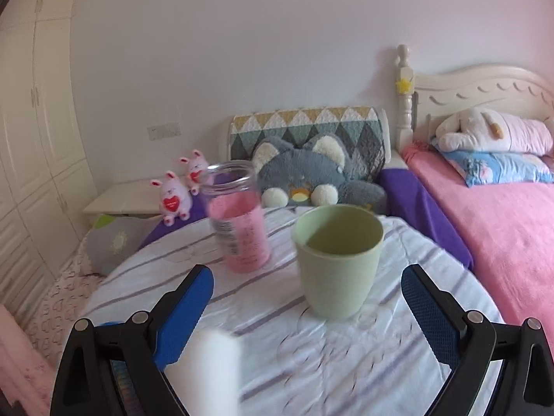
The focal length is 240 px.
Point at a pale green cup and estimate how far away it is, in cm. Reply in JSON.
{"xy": [338, 240], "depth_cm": 24.6}
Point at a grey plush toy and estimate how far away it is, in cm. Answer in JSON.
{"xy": [307, 175], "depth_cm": 87.2}
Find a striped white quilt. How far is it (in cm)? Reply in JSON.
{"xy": [357, 382], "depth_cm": 16.2}
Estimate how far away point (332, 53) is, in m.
0.980
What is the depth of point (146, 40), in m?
0.949
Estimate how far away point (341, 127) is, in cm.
97.9
